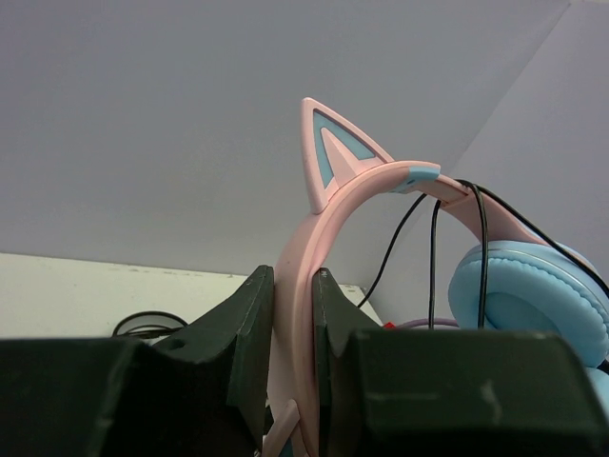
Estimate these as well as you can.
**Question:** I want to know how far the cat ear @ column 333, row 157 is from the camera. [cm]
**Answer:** Somewhere near 15.3 cm.

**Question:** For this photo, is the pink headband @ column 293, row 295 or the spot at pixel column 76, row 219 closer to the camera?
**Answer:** That's the pink headband @ column 293, row 295.

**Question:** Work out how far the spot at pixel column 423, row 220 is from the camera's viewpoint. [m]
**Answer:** Estimated at 1.046 m.

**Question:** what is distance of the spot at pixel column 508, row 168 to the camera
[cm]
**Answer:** 85.4 cm, roughly.

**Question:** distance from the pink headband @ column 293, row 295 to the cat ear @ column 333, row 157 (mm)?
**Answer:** About 61 mm, straight-line.

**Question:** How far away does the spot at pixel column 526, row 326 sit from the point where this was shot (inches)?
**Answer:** The spot at pixel column 526, row 326 sits about 8.4 in away.

